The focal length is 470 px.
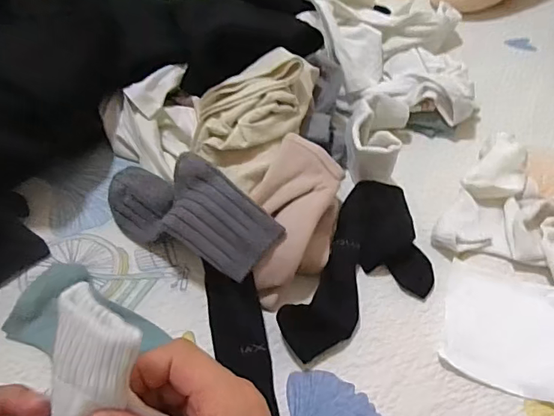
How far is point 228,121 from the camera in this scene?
534mm

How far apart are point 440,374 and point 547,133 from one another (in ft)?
1.39

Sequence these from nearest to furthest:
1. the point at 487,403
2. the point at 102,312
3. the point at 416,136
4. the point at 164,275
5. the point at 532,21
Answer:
the point at 102,312 → the point at 487,403 → the point at 164,275 → the point at 416,136 → the point at 532,21

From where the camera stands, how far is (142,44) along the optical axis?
668 mm

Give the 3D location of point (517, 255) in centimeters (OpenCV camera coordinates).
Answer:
(27.7, 5.5, 54.5)

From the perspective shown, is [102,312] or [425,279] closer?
[102,312]

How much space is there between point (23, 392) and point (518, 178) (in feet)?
1.91

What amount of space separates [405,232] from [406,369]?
0.15 m

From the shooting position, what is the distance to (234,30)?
1.892ft

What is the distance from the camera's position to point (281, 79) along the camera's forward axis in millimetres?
562

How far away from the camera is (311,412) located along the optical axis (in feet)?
1.47

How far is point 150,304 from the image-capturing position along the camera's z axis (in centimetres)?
50.7

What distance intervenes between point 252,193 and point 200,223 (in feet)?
0.21

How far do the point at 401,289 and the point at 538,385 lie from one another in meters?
0.16

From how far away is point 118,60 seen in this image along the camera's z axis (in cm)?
63.7

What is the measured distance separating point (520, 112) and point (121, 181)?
1.941 feet

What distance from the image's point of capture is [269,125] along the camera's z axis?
21.39 inches

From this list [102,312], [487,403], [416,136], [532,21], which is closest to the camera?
[102,312]

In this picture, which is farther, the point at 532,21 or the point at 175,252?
the point at 532,21

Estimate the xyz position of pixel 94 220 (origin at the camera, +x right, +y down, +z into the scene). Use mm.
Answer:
(-220, 15, 568)

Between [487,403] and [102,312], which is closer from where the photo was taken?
[102,312]

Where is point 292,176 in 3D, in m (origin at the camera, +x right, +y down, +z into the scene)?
(0.018, -0.035, 0.521)

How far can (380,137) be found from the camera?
1.859 ft
